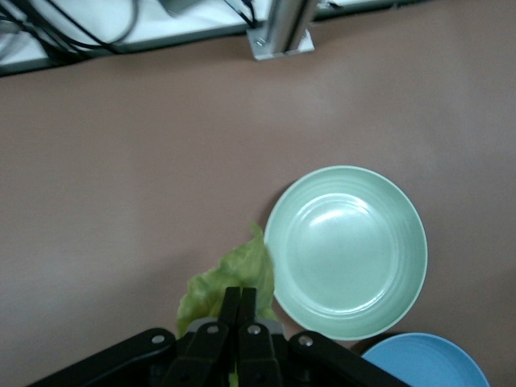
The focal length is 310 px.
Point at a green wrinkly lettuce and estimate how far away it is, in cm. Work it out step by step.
Position in the image: (244, 268)
Edges: (188, 285), (272, 270)
Apparent span = sqrt((272 - 188)**2 + (285 - 270)**2) = 85 px
True span ~ 4.6 cm
Depth = focal length * true span / apparent span = 310 * 4.6 / 85 = 16.8 cm
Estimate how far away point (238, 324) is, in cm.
12.6
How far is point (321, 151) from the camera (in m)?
0.40
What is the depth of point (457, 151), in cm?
42.1
